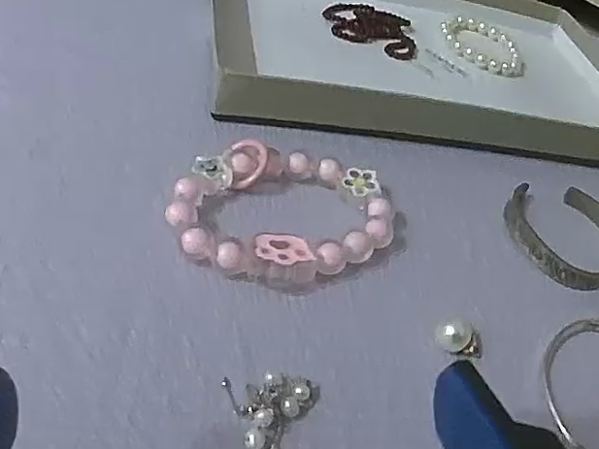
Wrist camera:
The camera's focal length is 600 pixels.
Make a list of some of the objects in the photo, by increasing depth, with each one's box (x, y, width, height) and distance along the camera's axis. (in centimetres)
1. pearl earring: [435, 318, 47, 41]; 19.8 cm
2. pink bead bracelet: [165, 139, 229, 145]; 21.1 cm
3. white pearl bracelet: [441, 16, 83, 61]; 37.2 cm

